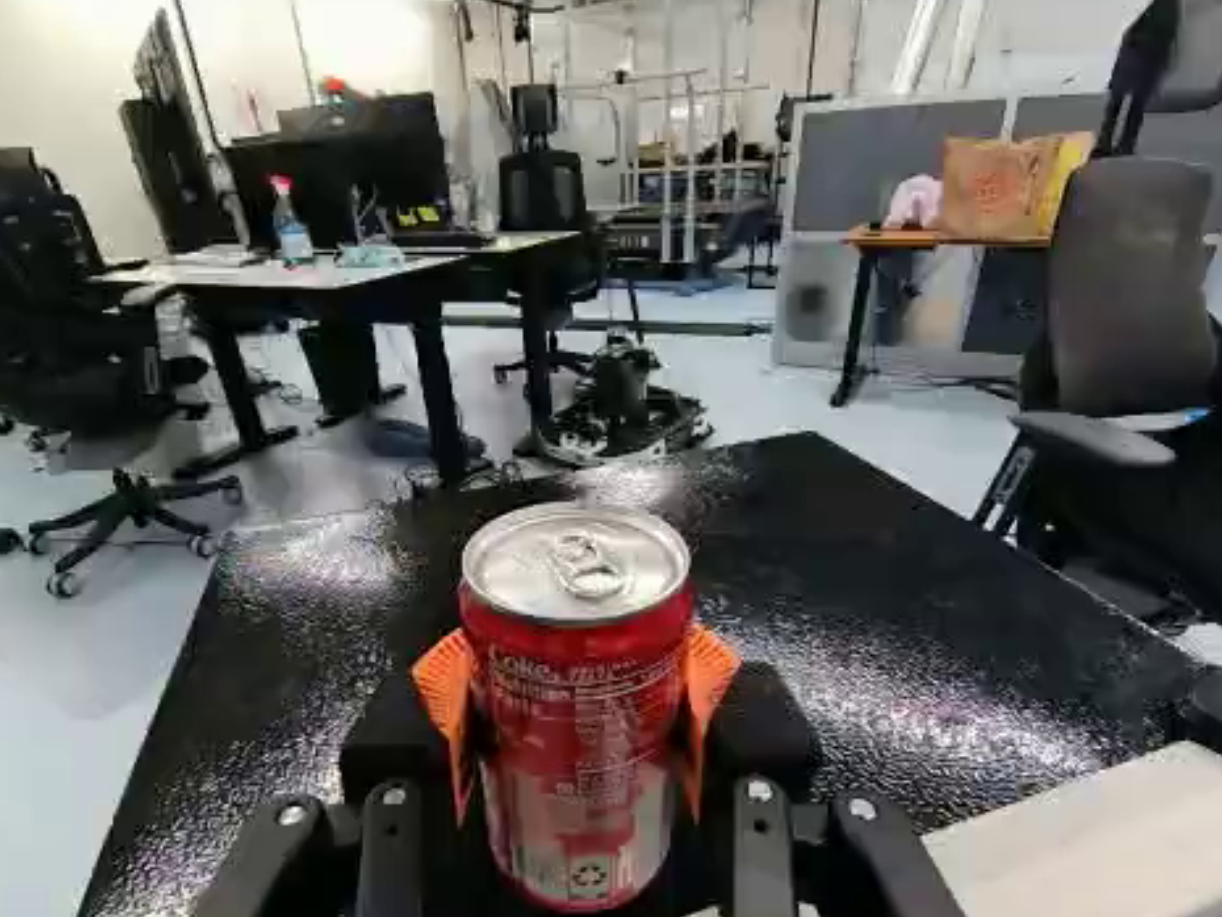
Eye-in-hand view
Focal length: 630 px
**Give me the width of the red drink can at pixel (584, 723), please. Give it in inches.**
2.0

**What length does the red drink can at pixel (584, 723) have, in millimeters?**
113

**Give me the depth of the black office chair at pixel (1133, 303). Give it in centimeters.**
110.4

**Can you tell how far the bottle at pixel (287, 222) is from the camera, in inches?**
71.7

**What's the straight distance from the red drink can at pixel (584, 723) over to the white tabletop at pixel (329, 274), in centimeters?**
174.4

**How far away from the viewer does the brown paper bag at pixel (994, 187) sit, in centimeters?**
223.0

